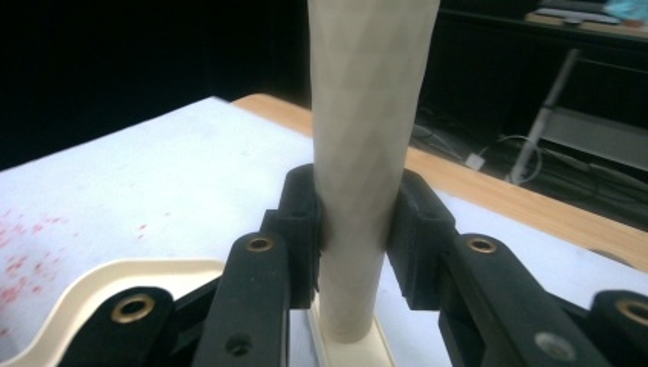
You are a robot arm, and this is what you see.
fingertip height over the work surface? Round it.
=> about 14 cm
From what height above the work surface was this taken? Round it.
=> about 21 cm
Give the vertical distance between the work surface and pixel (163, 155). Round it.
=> about 0 cm
